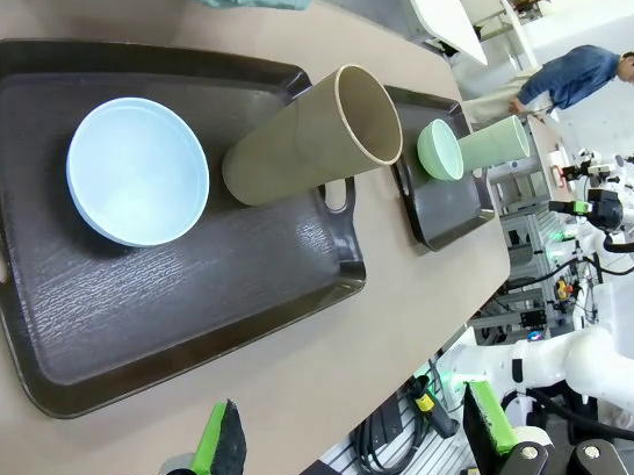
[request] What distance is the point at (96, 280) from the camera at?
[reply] Its depth is about 292 millimetres.
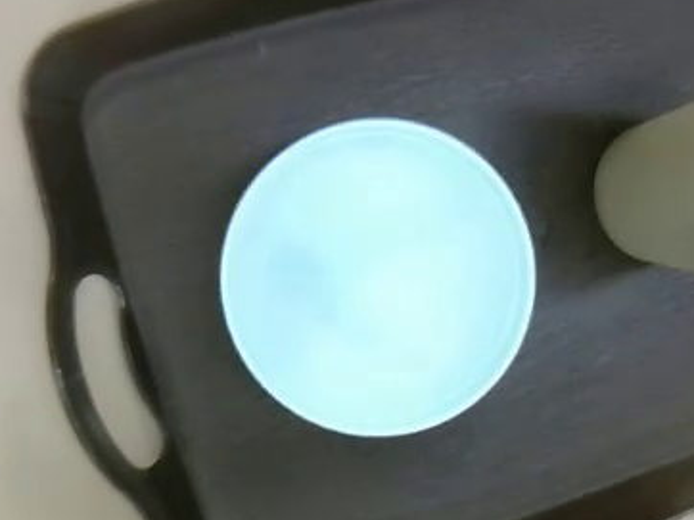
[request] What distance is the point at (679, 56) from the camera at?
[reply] Its depth is about 322 millimetres.
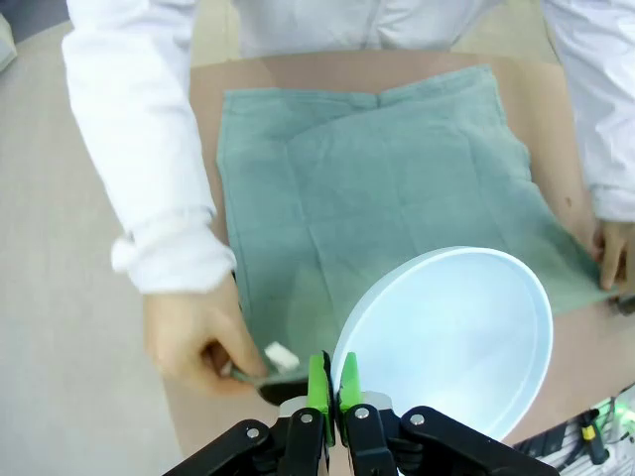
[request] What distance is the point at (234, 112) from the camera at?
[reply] Its depth is about 407 millimetres.
